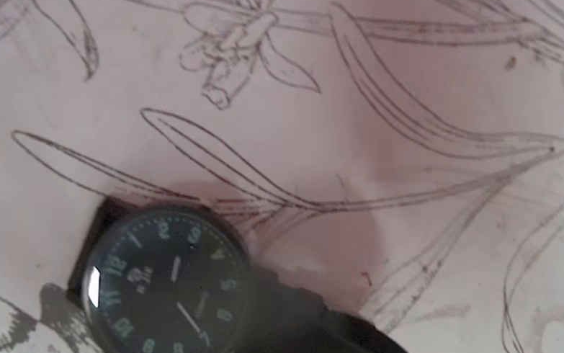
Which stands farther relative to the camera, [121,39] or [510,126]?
[510,126]

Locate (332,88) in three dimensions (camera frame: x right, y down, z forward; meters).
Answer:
(0.013, -0.022, 0.128)

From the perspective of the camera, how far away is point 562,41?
0.465 feet

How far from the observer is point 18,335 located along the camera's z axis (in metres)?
0.118

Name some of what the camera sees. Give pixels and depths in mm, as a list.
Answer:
- loose watch (171, 293): 109 mm

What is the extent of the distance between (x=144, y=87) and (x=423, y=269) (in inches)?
3.56

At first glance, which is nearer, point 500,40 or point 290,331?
point 290,331

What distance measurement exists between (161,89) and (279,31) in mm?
32

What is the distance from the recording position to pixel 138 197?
0.120 metres

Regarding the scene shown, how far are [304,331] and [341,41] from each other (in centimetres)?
6.9

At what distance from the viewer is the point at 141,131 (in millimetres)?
118

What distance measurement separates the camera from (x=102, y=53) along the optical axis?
0.374 feet

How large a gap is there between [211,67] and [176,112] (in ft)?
0.044

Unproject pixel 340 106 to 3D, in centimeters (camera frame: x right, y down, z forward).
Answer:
(1.5, -1.7, 12.9)

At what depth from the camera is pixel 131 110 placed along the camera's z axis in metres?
0.117

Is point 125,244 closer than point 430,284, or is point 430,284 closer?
point 125,244

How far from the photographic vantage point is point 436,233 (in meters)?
0.141

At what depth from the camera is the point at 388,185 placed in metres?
0.135
